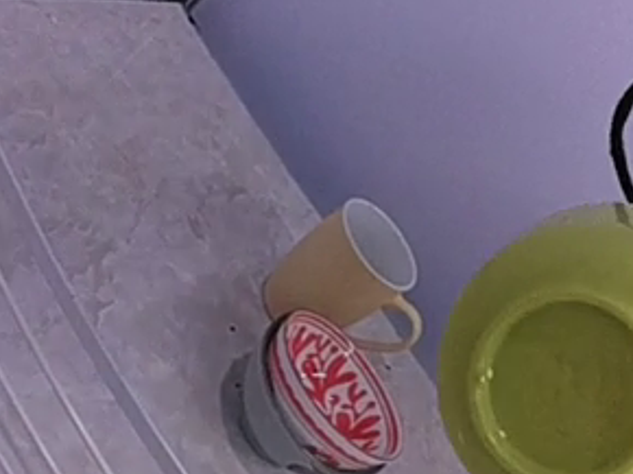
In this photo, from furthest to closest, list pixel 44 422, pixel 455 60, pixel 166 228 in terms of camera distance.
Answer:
1. pixel 455 60
2. pixel 166 228
3. pixel 44 422

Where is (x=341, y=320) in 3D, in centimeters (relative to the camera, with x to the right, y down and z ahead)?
(1.9, 6.2, 58.2)

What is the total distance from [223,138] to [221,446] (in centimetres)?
30.7

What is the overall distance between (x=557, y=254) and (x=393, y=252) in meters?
0.400

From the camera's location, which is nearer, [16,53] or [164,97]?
[16,53]

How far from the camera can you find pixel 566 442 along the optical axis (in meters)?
0.200

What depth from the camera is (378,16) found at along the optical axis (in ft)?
2.504

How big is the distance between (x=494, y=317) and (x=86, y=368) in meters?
0.304

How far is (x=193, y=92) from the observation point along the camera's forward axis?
0.700 m

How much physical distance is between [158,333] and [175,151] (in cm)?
18.3

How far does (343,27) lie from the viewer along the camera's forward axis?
2.568 feet

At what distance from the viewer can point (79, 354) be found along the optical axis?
445mm

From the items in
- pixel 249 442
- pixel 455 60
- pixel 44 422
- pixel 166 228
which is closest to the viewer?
pixel 44 422

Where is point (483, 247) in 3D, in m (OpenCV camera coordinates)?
(0.168, 0.011, 0.766)

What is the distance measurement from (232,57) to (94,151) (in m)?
0.331

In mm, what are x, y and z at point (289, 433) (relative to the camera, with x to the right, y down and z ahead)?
(-18, 116, 451)

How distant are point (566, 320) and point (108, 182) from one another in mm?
415

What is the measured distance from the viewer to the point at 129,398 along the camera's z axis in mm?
451

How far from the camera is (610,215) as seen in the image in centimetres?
21.1

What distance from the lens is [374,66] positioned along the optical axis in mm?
777

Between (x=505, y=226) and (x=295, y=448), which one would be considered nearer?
(x=295, y=448)

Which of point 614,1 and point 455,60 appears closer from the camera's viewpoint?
point 614,1

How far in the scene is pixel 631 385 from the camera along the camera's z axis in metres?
0.188
